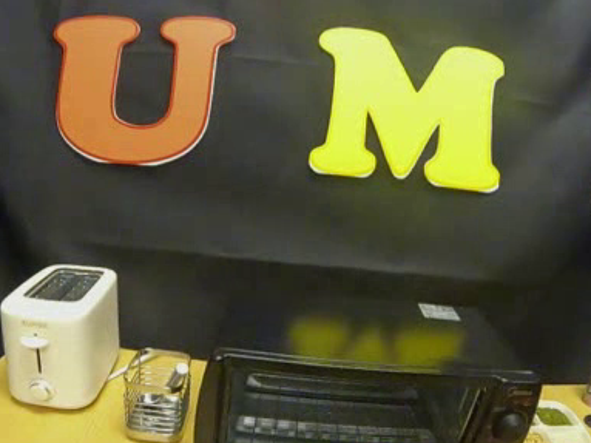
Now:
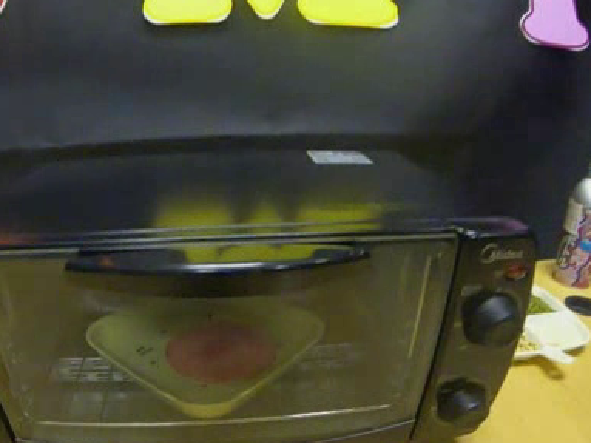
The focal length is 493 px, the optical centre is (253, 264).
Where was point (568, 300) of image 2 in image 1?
[587, 417]
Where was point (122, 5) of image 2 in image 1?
[293, 150]
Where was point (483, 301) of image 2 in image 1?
[505, 415]
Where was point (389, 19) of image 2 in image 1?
[492, 185]
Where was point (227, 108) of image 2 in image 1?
[362, 246]
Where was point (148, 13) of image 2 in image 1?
[313, 163]
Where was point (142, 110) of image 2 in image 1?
[300, 239]
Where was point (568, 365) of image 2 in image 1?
out of view
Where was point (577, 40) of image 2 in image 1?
out of view
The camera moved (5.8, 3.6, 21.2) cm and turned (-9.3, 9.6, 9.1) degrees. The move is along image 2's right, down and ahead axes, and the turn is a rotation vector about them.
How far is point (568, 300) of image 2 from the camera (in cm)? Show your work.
Match in image 1: (587, 417)
Lens distortion: too large to triangulate
Estimated depth ≈ 50.3 cm
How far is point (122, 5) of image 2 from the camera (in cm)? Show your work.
Match in image 1: (293, 150)
Lens distortion: too large to triangulate
Estimated depth ≈ 49.9 cm
